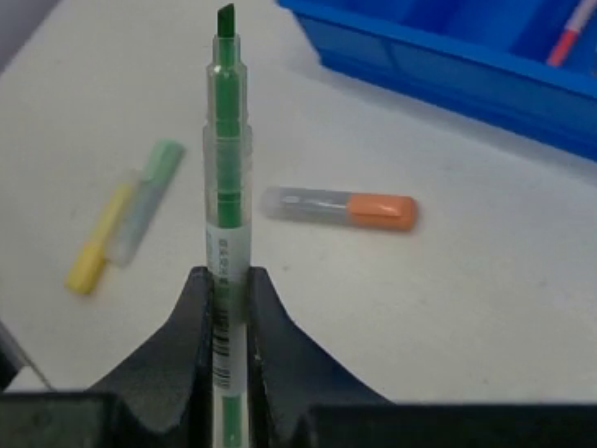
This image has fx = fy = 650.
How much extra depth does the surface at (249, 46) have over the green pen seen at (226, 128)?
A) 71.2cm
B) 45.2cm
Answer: B)
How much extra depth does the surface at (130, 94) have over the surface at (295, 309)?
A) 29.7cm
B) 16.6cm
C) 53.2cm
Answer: B)
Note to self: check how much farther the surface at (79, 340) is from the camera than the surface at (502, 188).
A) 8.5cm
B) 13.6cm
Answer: A)
